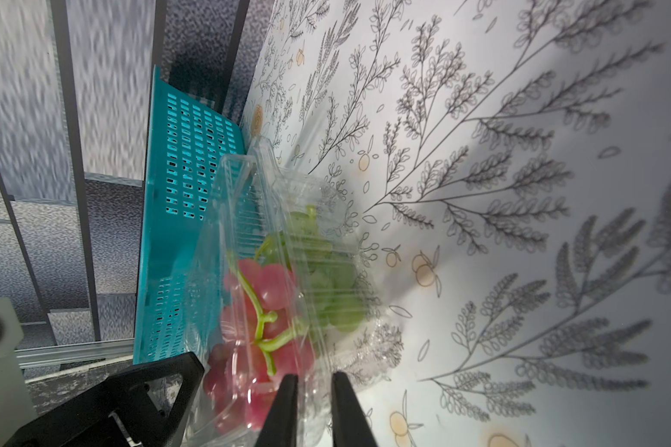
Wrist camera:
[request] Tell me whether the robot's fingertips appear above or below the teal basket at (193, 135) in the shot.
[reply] below
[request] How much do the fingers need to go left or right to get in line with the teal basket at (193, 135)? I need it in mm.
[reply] 123 left
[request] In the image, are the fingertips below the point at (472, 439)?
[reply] no
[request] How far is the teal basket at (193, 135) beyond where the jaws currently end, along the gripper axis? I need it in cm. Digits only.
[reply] 24.2
